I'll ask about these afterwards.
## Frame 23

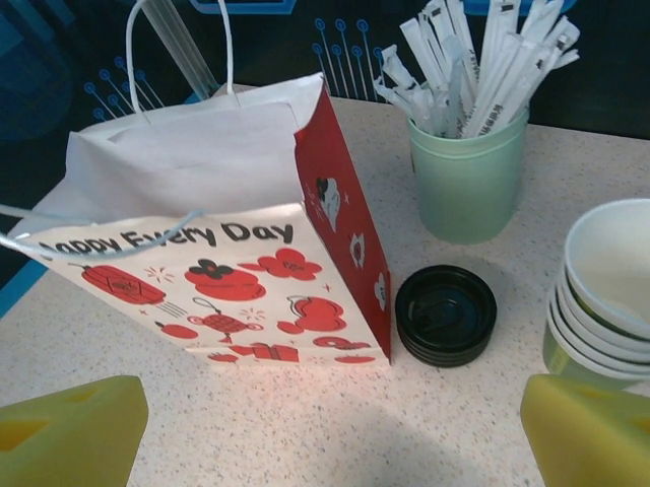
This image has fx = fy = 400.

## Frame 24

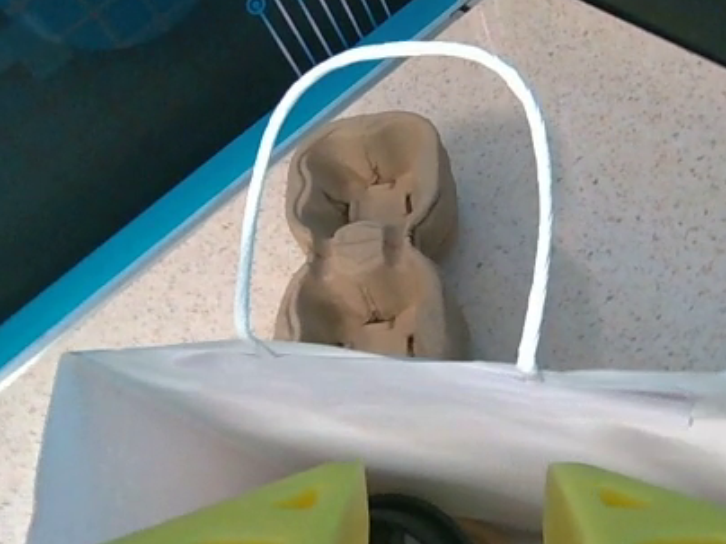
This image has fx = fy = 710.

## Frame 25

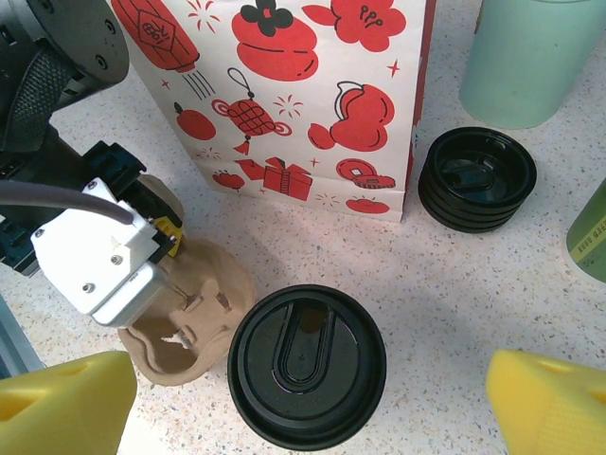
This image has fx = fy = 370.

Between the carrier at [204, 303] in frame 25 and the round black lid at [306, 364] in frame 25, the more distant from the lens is the carrier.
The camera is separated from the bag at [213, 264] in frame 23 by two hundred sixty-three millimetres.
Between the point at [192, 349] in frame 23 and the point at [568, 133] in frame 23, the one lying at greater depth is the point at [568, 133] in frame 23.
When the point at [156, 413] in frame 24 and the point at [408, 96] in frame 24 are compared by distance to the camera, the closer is the point at [156, 413] in frame 24.
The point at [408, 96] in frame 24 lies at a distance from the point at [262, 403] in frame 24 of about four hundred forty-six millimetres.
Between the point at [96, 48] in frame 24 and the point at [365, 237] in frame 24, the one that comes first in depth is the point at [365, 237] in frame 24.
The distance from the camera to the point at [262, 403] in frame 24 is two hundred twenty-two millimetres.
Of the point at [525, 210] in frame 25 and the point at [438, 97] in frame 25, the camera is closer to the point at [525, 210] in frame 25.
